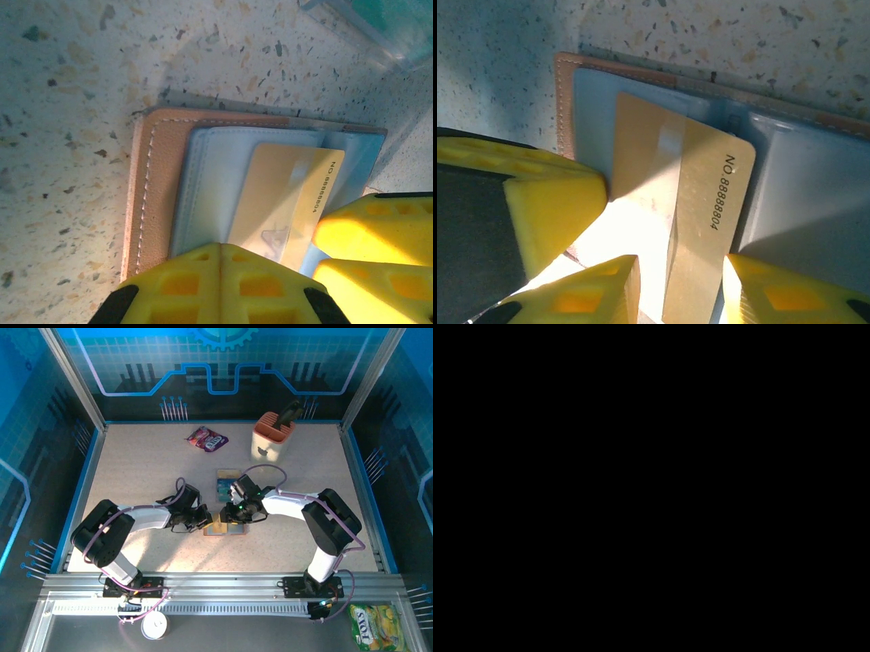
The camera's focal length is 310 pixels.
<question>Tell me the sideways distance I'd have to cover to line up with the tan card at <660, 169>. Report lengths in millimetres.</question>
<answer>7 left</answer>
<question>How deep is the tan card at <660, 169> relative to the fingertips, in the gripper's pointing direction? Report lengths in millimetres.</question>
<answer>22</answer>
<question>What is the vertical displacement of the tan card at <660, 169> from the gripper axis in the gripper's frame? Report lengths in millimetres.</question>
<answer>23 up</answer>
